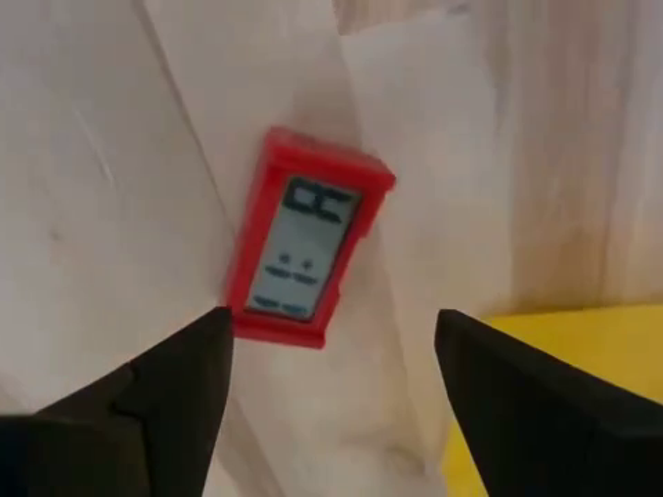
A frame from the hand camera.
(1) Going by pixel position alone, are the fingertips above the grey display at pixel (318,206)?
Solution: no
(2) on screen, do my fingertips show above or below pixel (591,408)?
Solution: above
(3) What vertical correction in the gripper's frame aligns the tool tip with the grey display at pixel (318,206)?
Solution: 23 mm up
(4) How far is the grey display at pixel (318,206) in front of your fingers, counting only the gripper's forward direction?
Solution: about 25 mm
